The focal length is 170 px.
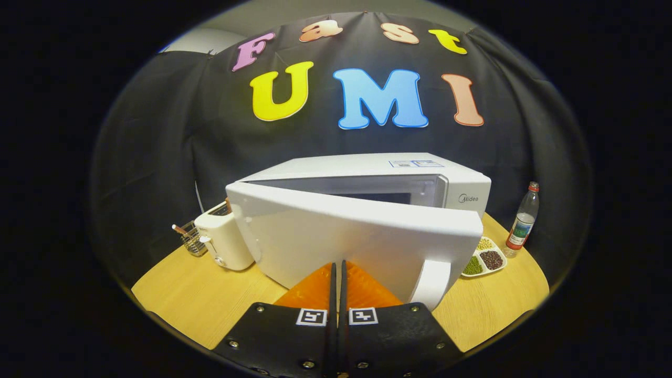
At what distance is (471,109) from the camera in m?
0.469

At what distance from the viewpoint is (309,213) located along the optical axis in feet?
0.471

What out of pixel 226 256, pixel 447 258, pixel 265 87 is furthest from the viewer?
pixel 265 87

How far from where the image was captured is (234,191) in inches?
8.66

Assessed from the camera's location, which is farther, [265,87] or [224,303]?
[265,87]

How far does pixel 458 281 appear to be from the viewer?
242mm

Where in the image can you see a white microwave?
(368, 168)

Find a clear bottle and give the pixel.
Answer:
(523,221)

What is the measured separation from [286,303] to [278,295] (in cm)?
26.7

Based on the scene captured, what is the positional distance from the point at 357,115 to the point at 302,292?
644 millimetres

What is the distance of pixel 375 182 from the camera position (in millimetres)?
208

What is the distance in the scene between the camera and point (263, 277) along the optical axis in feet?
1.069

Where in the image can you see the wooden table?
[200, 299]

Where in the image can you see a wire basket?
(192,241)

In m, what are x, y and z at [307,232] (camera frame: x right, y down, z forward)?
(-0.031, 0.040, 0.156)

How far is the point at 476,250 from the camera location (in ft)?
0.989

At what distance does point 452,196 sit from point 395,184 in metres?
0.073

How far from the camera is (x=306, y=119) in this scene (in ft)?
1.990

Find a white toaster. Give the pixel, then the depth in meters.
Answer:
[223,241], 0.307 meters

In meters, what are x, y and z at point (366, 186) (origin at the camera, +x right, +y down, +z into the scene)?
(0.032, -0.013, 0.212)

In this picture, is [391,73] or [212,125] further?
[212,125]

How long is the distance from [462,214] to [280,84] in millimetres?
809
